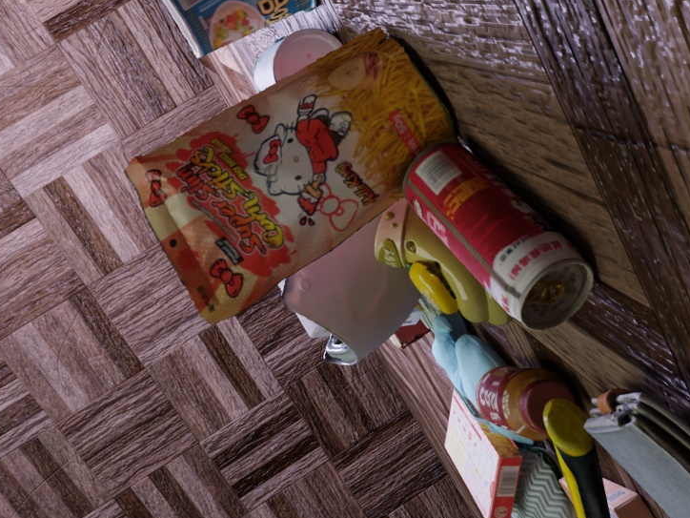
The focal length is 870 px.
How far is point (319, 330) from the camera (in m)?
0.97
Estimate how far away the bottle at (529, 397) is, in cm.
74.3
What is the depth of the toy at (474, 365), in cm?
91.0
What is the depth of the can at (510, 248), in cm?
52.9
